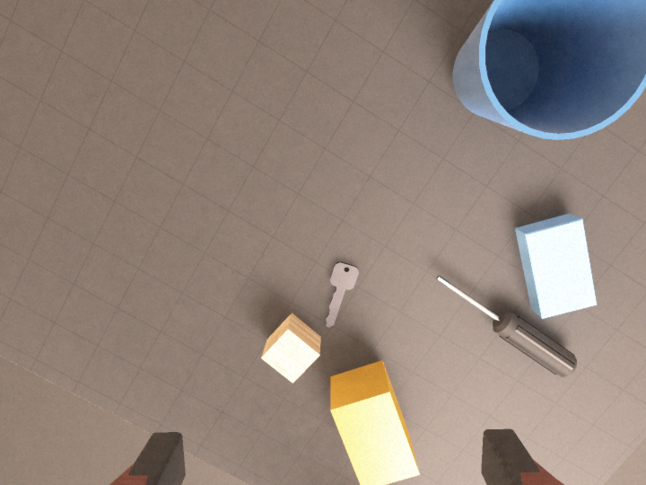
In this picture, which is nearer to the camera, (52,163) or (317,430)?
(52,163)

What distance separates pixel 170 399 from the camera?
14.97 inches

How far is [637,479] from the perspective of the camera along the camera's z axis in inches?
42.74

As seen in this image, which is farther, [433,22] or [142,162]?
[142,162]

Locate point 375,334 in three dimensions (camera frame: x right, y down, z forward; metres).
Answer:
(0.041, 0.072, 0.363)

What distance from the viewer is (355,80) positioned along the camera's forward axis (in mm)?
318

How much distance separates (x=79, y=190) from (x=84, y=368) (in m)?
0.146

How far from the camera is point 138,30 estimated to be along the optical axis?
31.3 centimetres

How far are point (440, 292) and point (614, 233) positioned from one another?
0.133 meters

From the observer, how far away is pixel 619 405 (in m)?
0.373

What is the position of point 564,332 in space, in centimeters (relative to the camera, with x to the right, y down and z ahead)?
(18.9, 7.0, 35.9)

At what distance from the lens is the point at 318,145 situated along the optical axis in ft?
1.079

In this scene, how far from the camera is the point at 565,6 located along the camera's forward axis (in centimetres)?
25.5

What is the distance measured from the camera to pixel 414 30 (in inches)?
12.18

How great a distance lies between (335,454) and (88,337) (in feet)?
0.737

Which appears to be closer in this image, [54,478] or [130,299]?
[130,299]

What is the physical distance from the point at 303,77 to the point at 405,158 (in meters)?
0.091
